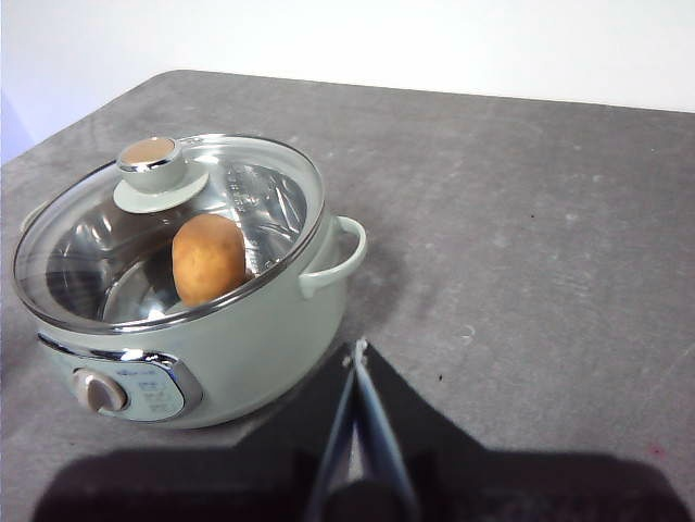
Operator: Where in the image can you see an orange-brown potato?
Robot: (x=207, y=259)
Operator: what depth is the spot at pixel (x=440, y=222) at
I need it in cm. Roughly is fine.
Robot: 56 centimetres
